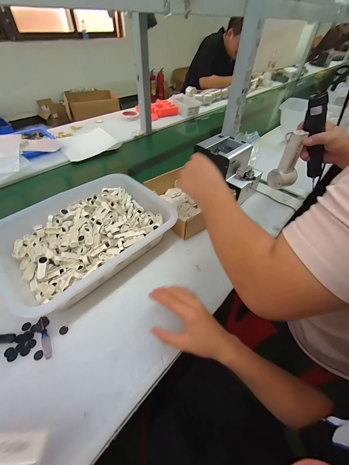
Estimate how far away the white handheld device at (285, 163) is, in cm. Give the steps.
Edges: (303, 130), (275, 189)
Real size ≈ 17.6 cm
Apparent size = √((303 − 275)² + (189 − 130)²) = 65 px
Focal length ≈ 200 px
Depth = focal length × real size / apparent size = 200 × 17.6 / 65 = 54.2 cm
